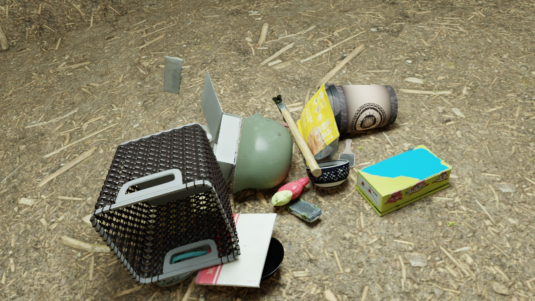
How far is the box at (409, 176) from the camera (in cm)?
102.6
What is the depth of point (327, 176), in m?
1.038
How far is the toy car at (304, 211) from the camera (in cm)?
101.5
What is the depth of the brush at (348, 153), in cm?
118.5
